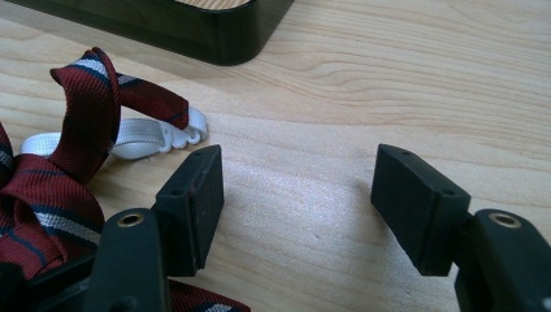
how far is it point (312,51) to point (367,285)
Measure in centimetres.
11.2 centimetres.
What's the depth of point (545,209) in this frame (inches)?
4.2 inches.
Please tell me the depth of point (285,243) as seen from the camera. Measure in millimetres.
100 millimetres.
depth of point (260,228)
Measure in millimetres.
103 millimetres.
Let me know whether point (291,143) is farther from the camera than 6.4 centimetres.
Yes.
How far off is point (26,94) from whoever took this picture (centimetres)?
13.5 centimetres.
